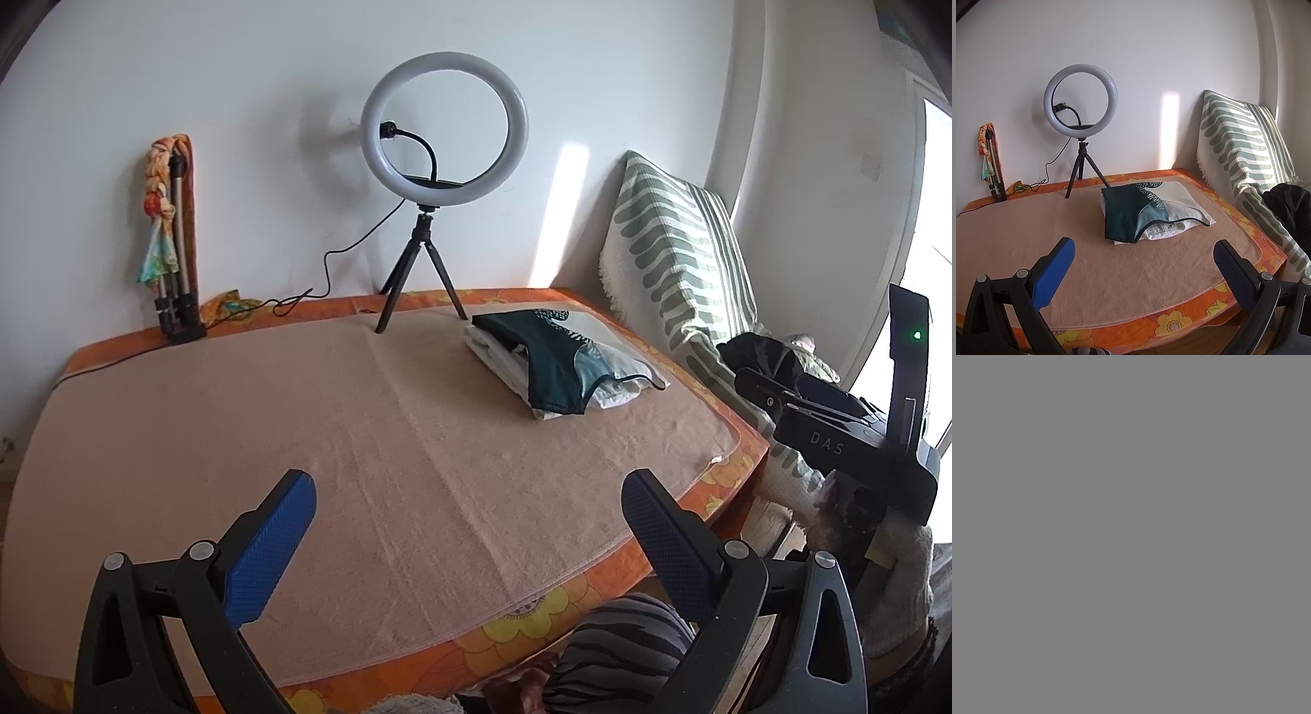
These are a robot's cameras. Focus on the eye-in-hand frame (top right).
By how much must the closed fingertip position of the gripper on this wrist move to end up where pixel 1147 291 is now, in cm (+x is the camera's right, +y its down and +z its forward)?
(1.7, 17.1, 14.2)

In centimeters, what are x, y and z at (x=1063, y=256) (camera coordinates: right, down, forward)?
(-4.5, 4.9, 9.2)

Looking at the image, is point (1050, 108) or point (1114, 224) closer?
point (1114, 224)

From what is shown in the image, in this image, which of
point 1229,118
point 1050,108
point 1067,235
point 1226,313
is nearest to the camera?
point 1226,313

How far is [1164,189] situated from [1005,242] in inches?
20.80

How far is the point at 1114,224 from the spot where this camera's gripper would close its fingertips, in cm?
25.9

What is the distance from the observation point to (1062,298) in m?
0.242

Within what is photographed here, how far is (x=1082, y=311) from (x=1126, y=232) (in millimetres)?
203

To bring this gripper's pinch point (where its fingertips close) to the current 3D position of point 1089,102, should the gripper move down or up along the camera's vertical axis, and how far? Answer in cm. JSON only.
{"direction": "up", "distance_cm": 33.8}

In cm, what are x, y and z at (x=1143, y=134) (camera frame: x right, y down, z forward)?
(4.1, -18.6, 71.4)

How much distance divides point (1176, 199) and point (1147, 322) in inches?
13.67

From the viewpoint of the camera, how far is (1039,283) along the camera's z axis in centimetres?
6.1

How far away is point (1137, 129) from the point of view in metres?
0.700

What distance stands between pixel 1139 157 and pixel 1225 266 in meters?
0.692

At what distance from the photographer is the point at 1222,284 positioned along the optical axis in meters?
0.261

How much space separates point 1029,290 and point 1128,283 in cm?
27.9

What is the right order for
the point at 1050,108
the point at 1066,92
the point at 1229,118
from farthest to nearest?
the point at 1229,118 → the point at 1066,92 → the point at 1050,108

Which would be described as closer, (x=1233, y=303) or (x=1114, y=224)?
(x=1233, y=303)

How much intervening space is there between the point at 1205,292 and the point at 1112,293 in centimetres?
18.7

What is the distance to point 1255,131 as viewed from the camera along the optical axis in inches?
25.69

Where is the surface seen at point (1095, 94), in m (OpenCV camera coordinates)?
(-0.151, -0.321, 0.585)

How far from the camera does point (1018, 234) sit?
39.0 cm

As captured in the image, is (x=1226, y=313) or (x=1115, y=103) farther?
(x=1115, y=103)

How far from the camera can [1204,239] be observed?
0.386 meters

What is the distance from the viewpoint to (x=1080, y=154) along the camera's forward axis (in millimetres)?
577

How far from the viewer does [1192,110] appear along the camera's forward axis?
0.721m

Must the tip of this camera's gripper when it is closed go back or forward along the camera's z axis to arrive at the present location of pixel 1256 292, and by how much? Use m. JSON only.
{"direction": "back", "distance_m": 0.078}
